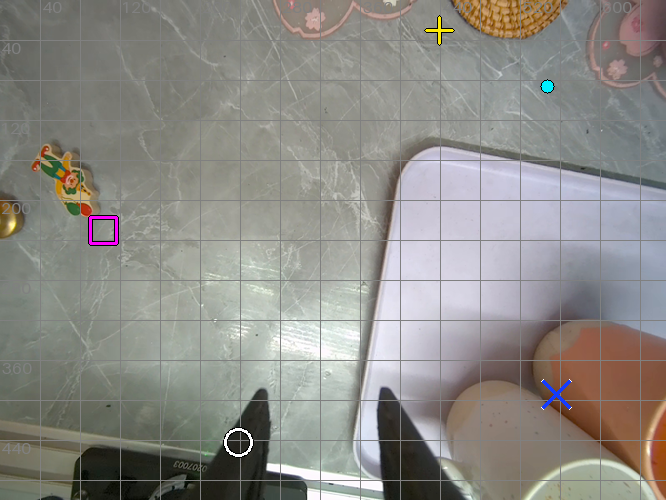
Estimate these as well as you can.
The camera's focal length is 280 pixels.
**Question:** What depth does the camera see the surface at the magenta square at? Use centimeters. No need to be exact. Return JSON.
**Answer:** {"estimate_cm": 22}

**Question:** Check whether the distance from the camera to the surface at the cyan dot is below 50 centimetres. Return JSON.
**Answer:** {"estimate": true}

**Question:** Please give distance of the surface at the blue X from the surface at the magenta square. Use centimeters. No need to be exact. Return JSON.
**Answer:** {"estimate_cm": 38}

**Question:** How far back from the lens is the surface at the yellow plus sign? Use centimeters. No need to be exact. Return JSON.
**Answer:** {"estimate_cm": 23}

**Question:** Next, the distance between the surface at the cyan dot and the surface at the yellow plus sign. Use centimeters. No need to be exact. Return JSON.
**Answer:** {"estimate_cm": 10}

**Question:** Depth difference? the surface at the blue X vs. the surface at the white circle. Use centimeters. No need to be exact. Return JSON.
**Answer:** {"estimate_cm": 15}

